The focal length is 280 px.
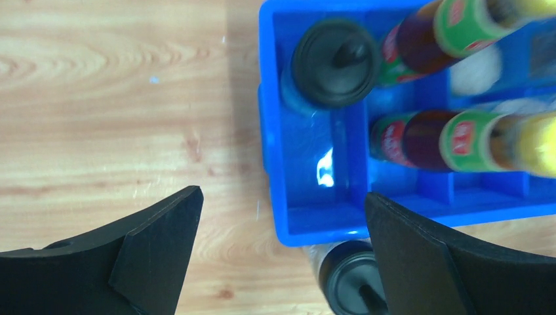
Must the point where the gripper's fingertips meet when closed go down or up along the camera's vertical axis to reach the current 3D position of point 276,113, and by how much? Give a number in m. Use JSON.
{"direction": "up", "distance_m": 0.056}

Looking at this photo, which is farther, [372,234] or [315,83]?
[315,83]

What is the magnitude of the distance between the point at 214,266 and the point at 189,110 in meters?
0.17

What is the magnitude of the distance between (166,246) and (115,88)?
0.24 meters

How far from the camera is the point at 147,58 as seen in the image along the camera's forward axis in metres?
0.29

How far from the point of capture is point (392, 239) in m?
0.11

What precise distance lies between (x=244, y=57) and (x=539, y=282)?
0.964 feet

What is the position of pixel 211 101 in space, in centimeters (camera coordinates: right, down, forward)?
(-7.6, -6.2, 29.9)

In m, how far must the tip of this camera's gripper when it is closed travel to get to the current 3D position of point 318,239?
0.11

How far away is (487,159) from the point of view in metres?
0.16

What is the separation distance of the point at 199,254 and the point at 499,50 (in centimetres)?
38.8

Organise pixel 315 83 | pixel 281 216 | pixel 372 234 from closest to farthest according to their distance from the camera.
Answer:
pixel 372 234 → pixel 315 83 → pixel 281 216

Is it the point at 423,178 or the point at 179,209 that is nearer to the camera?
the point at 179,209

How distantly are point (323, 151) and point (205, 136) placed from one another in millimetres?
129

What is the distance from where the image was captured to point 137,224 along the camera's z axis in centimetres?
9.3

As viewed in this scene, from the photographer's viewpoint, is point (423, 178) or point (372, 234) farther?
point (423, 178)

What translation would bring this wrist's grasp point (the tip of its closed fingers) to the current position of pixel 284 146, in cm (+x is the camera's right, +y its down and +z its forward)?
(0.3, -3.4, 16.2)

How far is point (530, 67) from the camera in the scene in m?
0.27

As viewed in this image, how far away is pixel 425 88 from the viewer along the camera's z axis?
293 millimetres

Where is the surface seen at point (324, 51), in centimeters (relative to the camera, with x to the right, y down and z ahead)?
(2.8, -7.5, 19.4)

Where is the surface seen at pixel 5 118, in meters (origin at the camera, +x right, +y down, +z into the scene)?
(-0.275, -0.042, 0.277)

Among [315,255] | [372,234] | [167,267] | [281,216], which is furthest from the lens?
[315,255]

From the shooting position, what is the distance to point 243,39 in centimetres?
29.6

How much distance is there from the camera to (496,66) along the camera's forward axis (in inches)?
11.36

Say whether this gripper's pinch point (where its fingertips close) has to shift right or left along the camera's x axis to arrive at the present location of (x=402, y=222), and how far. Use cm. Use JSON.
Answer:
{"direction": "right", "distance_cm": 4.4}

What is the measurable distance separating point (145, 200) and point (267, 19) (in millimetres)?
220

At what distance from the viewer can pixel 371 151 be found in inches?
12.04
